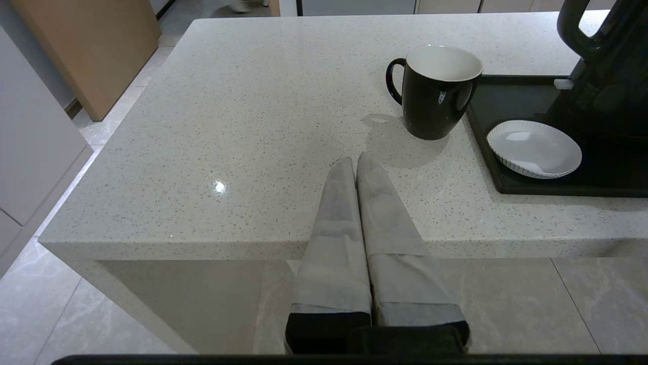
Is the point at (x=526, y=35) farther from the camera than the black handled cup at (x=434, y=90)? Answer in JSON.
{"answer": true}

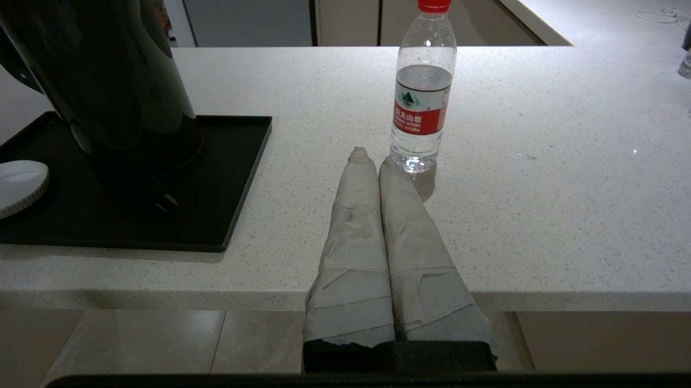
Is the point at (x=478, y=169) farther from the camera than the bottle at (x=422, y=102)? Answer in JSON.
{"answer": true}

